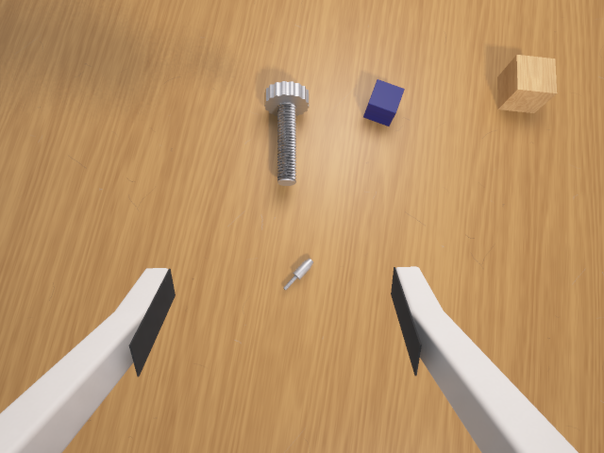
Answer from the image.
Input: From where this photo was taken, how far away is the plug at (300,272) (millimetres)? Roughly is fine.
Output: It's 420 mm away.
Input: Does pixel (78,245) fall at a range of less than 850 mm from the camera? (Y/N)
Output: Y.
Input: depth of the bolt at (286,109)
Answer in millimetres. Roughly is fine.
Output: Roughly 435 mm from the viewpoint.
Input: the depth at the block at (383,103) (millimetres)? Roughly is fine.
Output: Maybe 444 mm.
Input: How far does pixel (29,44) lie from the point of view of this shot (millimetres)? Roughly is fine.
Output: About 478 mm from the camera.
